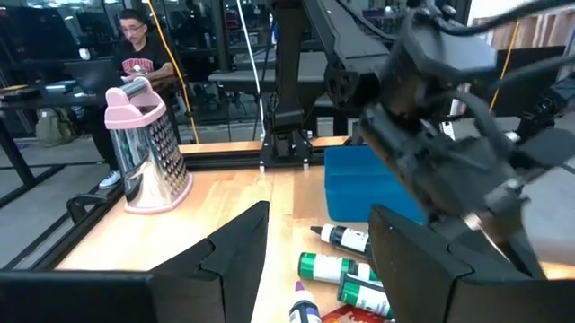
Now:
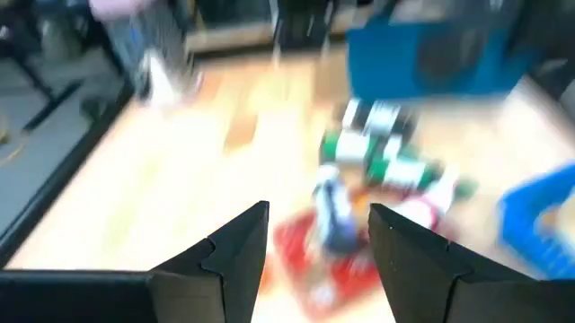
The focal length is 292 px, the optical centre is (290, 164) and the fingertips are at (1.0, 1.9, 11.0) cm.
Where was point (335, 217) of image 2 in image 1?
out of view
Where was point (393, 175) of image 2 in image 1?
[364, 298]
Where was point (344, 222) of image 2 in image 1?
out of view
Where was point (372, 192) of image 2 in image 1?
[346, 313]
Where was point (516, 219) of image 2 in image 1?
out of view
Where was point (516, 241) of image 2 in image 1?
out of view
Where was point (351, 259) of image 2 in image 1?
out of view
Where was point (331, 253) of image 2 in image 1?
out of view
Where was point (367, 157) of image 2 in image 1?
[340, 279]
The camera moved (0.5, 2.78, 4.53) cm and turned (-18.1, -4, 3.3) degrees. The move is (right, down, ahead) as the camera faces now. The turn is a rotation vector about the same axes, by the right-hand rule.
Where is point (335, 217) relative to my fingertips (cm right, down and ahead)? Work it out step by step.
In image 1: out of view, so can't triangulate
Depth by eye ≈ 28.5 cm
Right of the camera = (x − centre x) × depth ÷ focal length = (335 − 290) × 28.5 ÷ 292 = 4.4 cm
Down from the camera = (y − centre y) × depth ÷ focal length = (217 − 164) × 28.5 ÷ 292 = 5.2 cm
Offset = (right, down, depth) − fingertips = (4.4, 5.2, 28.5) − (1.0, 1.9, 11.0) = (3.4, 3.3, 17.5) cm
Between the fingers? no
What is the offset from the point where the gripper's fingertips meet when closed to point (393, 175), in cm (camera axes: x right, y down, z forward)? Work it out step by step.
In image 1: (364, 298)
Lens distortion: small, but the shift is too small to rely on once the turn is undone
Depth by eye ≈ 32.8 cm
Right of the camera = (x − centre x) × depth ÷ focal length = (393 − 290) × 32.8 ÷ 292 = 11.6 cm
Down from the camera = (y − centre y) × depth ÷ focal length = (175 − 164) × 32.8 ÷ 292 = 1.2 cm
Offset = (right, down, depth) − fingertips = (11.6, 1.2, 32.8) − (1.0, 1.9, 11.0) = (10.6, -0.7, 21.8) cm
Between the fingers? no
